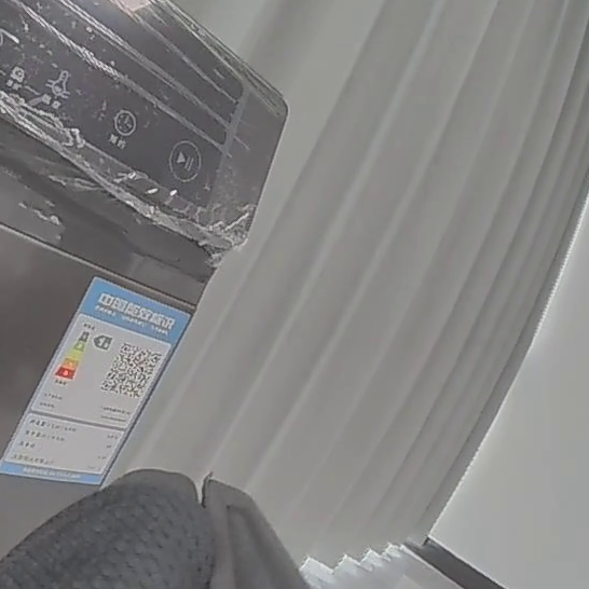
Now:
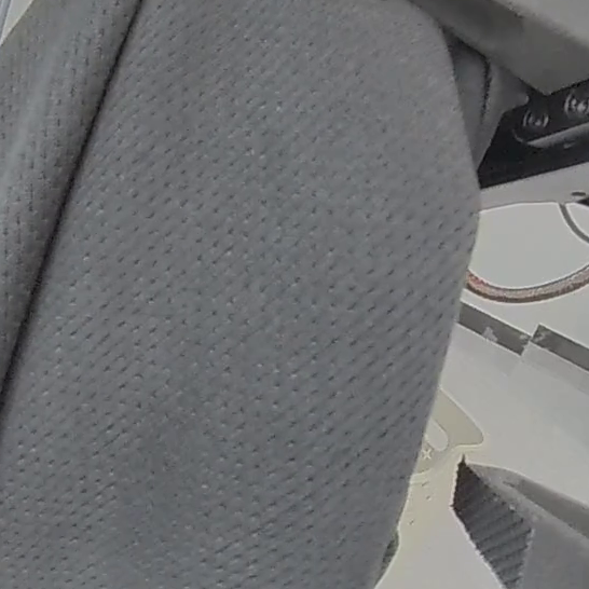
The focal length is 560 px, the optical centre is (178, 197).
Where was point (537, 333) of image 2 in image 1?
out of view
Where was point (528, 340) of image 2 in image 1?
out of view
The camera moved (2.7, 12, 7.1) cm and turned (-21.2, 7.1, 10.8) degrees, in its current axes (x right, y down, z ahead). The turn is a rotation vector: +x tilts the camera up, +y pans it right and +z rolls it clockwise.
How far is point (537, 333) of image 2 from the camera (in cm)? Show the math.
Same point in image 1: out of view, so can't triangulate
Depth ≈ 208.4 cm
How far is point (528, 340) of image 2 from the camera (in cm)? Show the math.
Same point in image 1: out of view, so can't triangulate
Depth ≈ 204.6 cm
